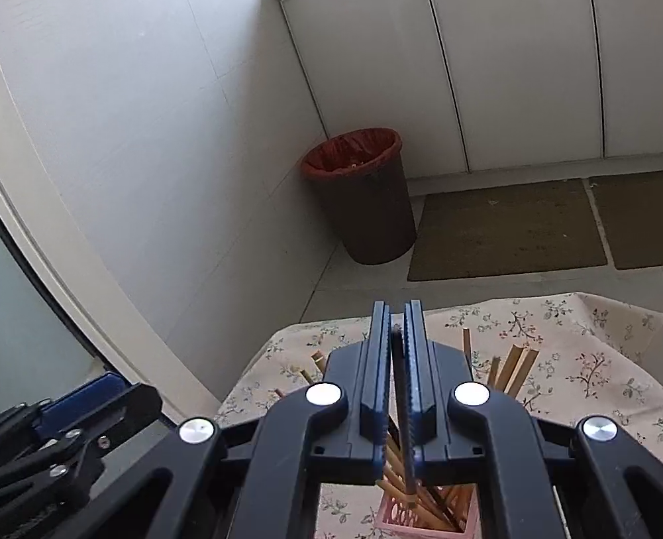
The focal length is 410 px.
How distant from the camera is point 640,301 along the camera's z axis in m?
0.676

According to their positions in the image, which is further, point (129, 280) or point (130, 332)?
point (129, 280)

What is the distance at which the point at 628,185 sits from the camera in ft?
3.020

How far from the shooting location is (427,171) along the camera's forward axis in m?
1.166

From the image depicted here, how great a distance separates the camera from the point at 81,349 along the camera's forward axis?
41.8 centimetres

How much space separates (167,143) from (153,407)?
1.983 ft

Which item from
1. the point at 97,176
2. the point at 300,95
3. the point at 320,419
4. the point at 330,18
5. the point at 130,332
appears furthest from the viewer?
the point at 300,95

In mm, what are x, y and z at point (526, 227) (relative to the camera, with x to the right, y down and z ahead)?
(507, -103, 978)

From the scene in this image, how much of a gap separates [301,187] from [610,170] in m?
0.895

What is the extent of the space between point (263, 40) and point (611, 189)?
103.6 cm

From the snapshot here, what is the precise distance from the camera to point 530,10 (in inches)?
28.97

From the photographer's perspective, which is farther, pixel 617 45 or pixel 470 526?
pixel 617 45

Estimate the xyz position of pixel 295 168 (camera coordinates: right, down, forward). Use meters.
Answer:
(-0.097, -0.261, 1.044)

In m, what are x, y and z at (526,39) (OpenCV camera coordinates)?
(0.459, -0.552, 0.790)

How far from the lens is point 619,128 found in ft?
2.789

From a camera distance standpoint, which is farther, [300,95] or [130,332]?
[300,95]

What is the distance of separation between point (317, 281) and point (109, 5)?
0.849 m

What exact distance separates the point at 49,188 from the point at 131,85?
298 millimetres

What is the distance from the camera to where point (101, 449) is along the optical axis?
5.36 inches

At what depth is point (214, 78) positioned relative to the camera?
758 mm

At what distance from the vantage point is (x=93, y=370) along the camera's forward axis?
0.423 meters

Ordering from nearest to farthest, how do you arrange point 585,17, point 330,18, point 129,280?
point 129,280 < point 585,17 < point 330,18

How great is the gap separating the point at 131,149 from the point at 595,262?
979mm
